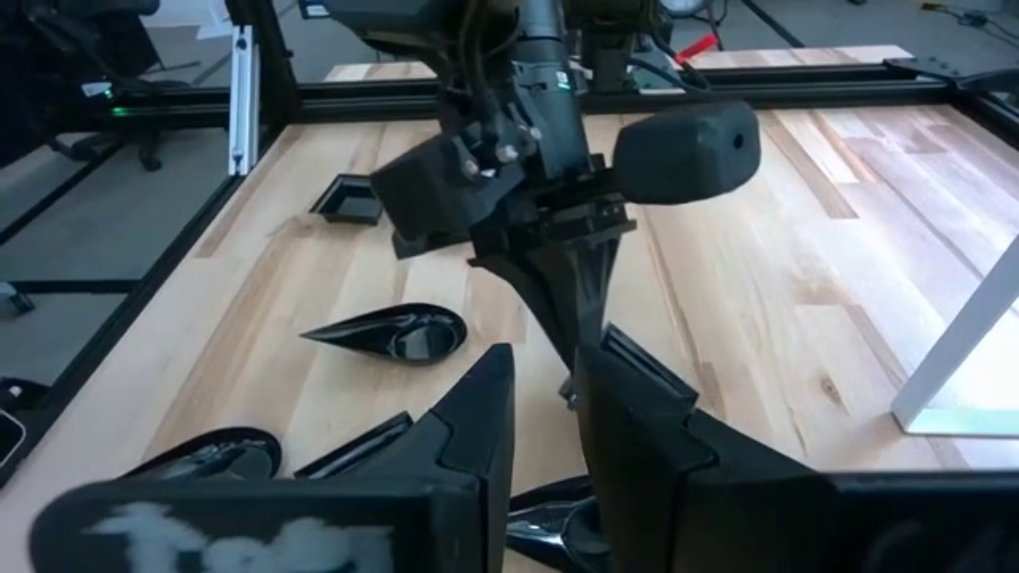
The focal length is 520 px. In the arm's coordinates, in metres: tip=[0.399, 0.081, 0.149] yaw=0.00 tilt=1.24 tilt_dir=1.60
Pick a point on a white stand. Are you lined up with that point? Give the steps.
White stand: at (921, 420)
Where the gripper would land if it went straight down: below the picture
Gap right in the picture ≈ 0.192 m
Gap up in the picture ≈ 0.090 m
Picture right, in the arm's axes = (cos(yaw), sin(yaw)) = (cos(0.00), sin(0.00)) = (1.000, 0.000)
Picture up, in the arm's axes = (-sin(yaw), cos(yaw)) = (0.000, 1.000)
Move = gap right × picture right + gap up × picture up = 0.192 × (1.000, 0.000) + 0.090 × (0.000, 1.000) = (0.192, 0.090) m
Goal = tip + move = (0.399, 0.081) + (0.192, 0.090) = (0.591, 0.171) m
Length of the move = √(0.192² + 0.090²) = 0.212 m
Lined up (within 0.02 m)? 0.212 ≥ 0.02, so no
